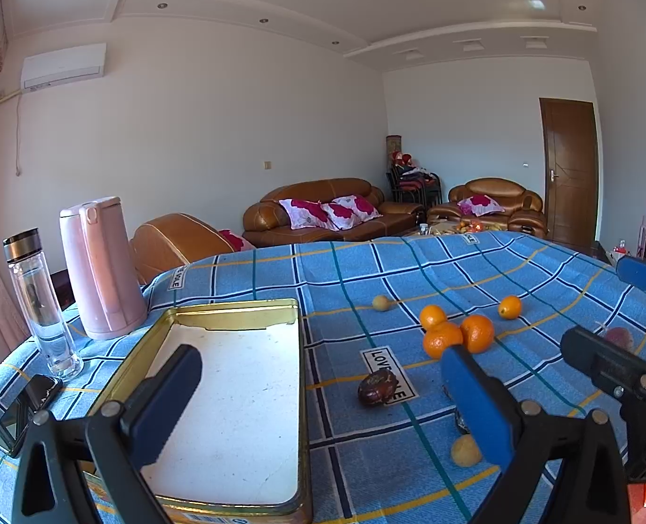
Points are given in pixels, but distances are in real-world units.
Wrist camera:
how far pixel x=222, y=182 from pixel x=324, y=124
I'd say 1.64m.
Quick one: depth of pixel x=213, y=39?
It's roughly 2.15m from the lens.
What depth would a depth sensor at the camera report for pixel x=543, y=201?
Roughly 3.14m.
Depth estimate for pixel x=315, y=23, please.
It's roughly 2.53m from the lens.
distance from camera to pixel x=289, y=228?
2.59m from the camera.
